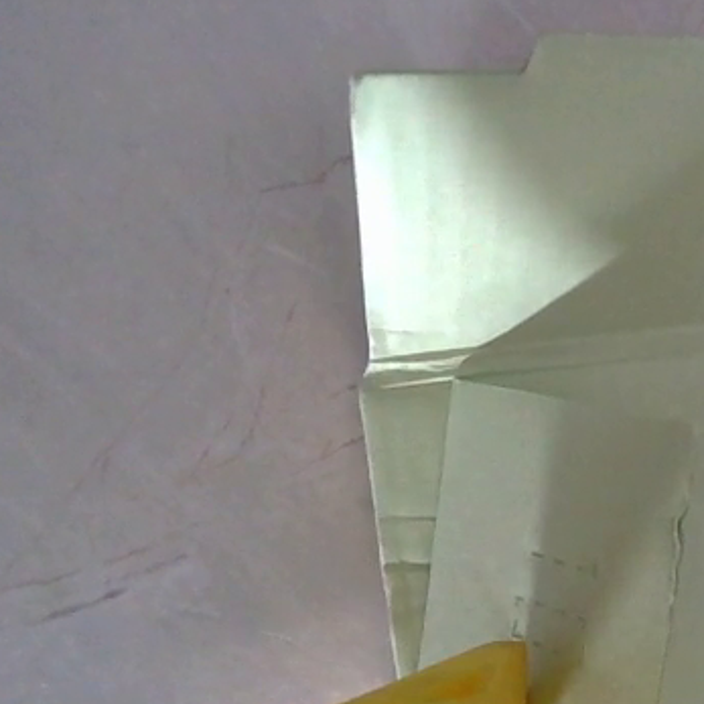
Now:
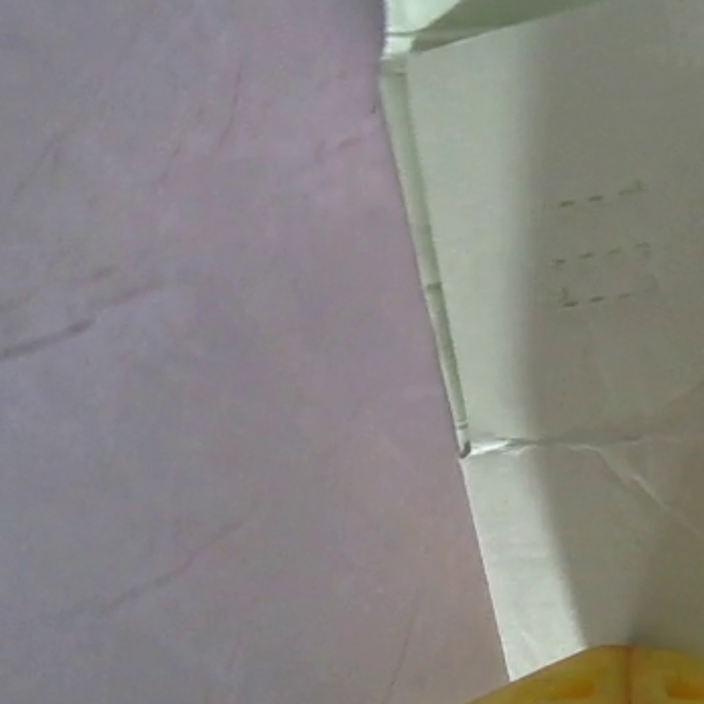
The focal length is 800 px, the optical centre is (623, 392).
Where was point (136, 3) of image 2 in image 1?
[182, 336]
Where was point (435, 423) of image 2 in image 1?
[404, 662]
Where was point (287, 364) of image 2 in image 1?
[283, 618]
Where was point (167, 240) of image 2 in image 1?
[191, 524]
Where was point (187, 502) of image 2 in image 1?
out of view
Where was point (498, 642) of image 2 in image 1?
out of view
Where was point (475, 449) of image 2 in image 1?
hidden
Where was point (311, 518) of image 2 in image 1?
out of view
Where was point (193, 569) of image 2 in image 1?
out of view
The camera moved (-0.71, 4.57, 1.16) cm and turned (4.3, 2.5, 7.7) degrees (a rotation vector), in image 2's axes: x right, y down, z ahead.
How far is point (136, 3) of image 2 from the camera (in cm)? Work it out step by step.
Same point in image 1: (182, 336)
Lens distortion: small
Corrected for the turn = (182, 336) rotated by (-4.3, -2.5, -7.7) degrees = (136, 459)
Disparity in y = 459 - 3 = 456 px
Pixels from centre = 459 - 392 = 67 px
Depth = (focal length × move down - pixels from centre × move ahead) / disparity = (800 × 4.57 - 67 × 1.16) / 456 = (3656 - 77.72) / 456 = 3578.28 / 456 = 7.8 cm
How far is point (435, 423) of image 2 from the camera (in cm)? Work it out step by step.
Same point in image 1: (404, 662)
Lens distortion: small
Corrected for the turn = (404, 662) rotated by (-4.3, -2.5, -7.7) degrees = (403, 765)
Disparity in y = 765 - 423 = 342 px
Pixels from centre = 765 - 392 = 373 px
Depth = (focal length × move down - pixels from centre × move ahead) / disparity = (800 × 4.57 - 373 × 1.16) / 342 = (3656 - 432.68) / 342 = 3223.32 / 342 = 9.4 cm
